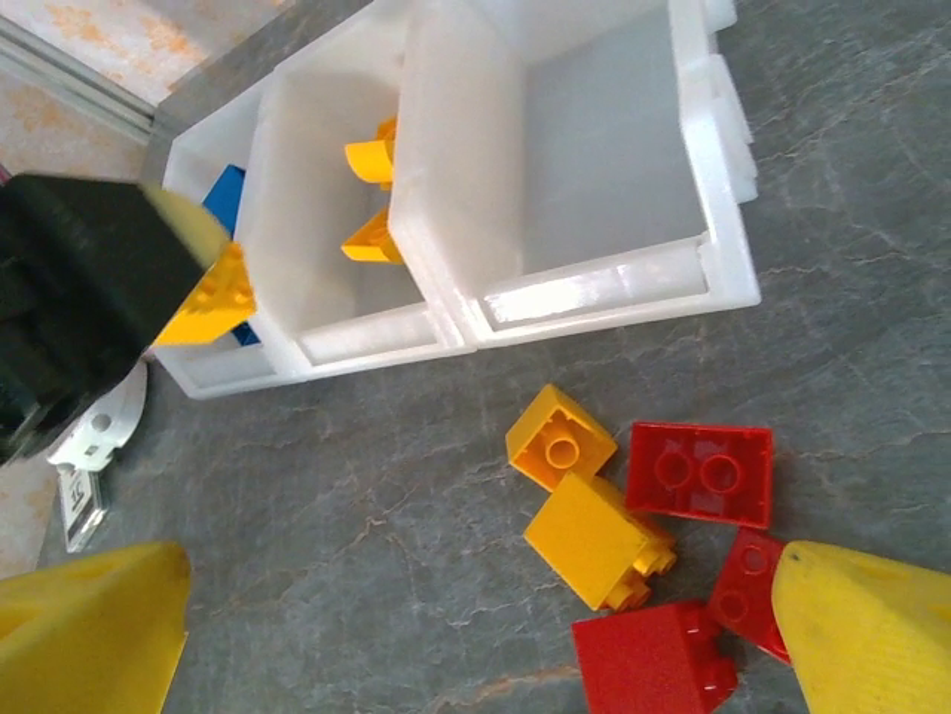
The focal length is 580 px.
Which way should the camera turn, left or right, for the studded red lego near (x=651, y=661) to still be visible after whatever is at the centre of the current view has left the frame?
Right.
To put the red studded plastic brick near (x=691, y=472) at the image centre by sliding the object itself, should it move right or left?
Left.
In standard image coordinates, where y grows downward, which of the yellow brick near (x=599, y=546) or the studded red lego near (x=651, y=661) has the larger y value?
The studded red lego.
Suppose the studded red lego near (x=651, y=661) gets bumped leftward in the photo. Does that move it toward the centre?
Yes.
